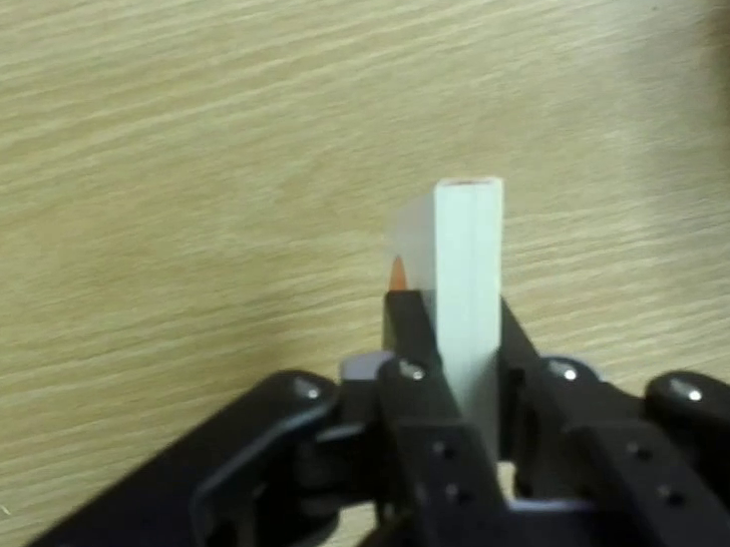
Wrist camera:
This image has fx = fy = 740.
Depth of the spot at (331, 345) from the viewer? Around 27.5cm.
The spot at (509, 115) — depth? Close to 28.1cm.
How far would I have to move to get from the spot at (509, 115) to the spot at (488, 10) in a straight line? About 4.0cm apart.
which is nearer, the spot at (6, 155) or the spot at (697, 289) The spot at (6, 155) is closer.
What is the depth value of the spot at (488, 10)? I'd estimate 27.8cm.
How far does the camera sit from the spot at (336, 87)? Approximately 27.1cm.
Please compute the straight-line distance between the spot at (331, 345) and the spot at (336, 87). My estimate is 9.6cm.
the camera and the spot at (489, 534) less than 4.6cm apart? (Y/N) N
